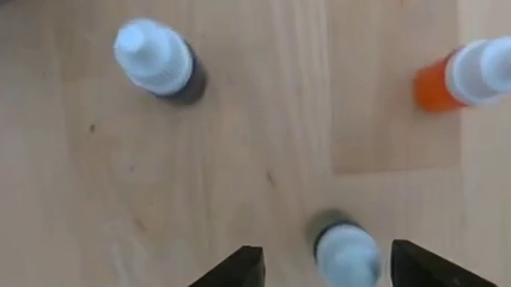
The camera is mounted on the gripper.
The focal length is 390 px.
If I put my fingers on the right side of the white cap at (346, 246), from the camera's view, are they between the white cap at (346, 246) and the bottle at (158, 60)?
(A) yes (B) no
(B)
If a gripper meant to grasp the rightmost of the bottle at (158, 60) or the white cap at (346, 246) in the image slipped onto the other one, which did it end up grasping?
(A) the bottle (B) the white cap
(A)
